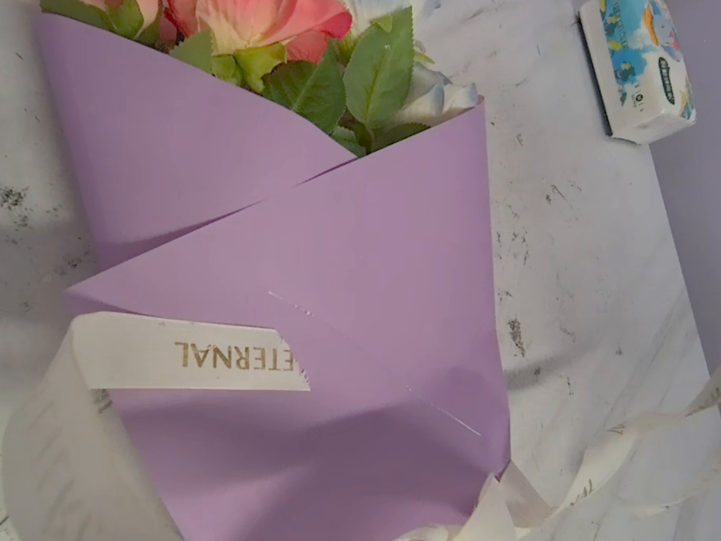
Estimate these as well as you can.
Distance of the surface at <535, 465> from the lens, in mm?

Roughly 406 mm.

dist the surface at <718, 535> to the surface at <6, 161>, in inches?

Roughly 26.4 in.

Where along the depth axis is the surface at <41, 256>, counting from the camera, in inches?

Roughly 8.2 in.

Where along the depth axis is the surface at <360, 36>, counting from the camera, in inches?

Roughly 12.2 in.

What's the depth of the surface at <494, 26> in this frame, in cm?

Roughly 52.9 cm.

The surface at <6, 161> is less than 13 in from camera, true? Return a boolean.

True

